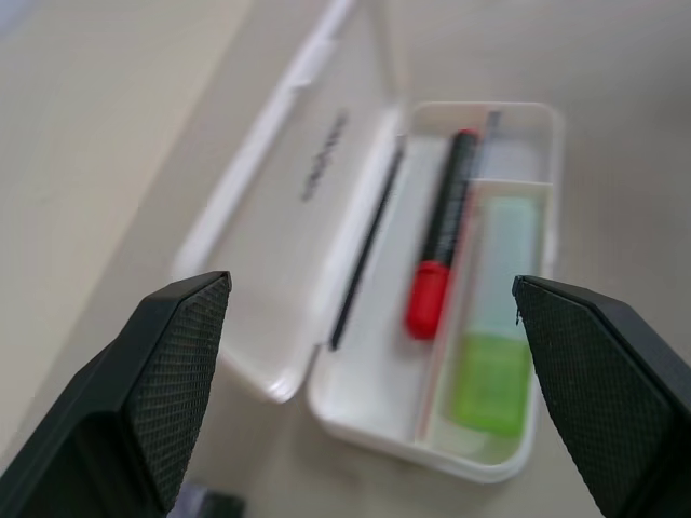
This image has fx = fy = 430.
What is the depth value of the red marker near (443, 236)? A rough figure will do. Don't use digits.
Twenty-two centimetres
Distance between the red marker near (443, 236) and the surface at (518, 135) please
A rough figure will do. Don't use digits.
Nine centimetres
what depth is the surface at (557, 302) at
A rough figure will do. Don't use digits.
Eight centimetres
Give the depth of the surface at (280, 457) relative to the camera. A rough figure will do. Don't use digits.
Seventeen centimetres
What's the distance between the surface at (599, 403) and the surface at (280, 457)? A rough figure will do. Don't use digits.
Fourteen centimetres
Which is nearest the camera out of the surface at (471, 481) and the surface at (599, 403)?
The surface at (599, 403)
